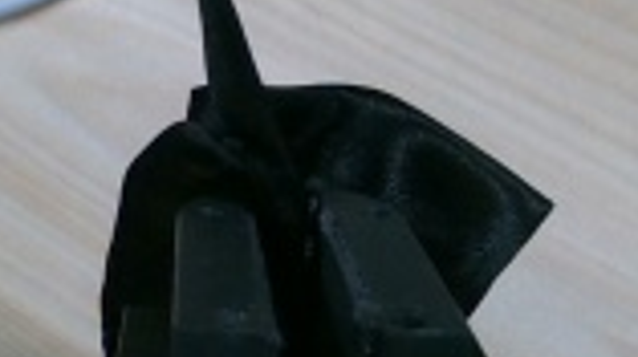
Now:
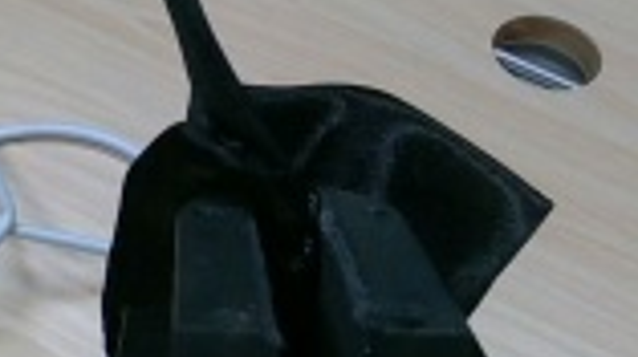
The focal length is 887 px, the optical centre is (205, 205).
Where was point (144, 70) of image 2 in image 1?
out of view
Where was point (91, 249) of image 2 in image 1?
out of view
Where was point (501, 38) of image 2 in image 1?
out of view
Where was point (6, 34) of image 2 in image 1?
out of view
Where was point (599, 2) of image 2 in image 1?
out of view
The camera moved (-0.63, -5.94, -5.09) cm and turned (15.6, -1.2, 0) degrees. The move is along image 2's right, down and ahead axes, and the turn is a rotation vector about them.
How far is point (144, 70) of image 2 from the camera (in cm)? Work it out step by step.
In image 1: out of view, so can't triangulate
Depth ≈ 39.5 cm
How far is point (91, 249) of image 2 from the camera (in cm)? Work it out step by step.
In image 1: out of view, so can't triangulate
Depth ≈ 32.6 cm
